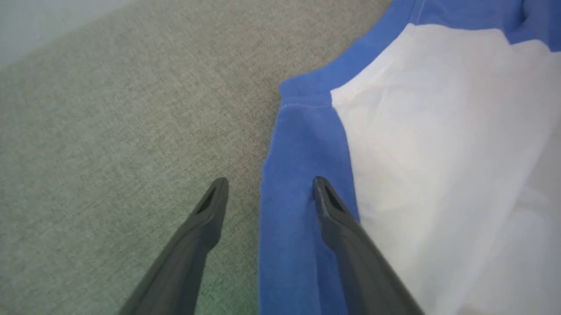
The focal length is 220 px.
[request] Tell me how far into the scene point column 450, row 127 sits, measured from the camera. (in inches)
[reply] 5.4 in
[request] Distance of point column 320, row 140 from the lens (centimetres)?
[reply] 12.6 cm
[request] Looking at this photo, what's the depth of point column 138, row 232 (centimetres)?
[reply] 11.0 cm
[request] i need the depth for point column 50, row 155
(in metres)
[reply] 0.118 m
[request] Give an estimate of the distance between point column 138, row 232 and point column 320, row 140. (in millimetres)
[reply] 109 mm
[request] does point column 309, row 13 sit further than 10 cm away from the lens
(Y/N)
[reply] Y
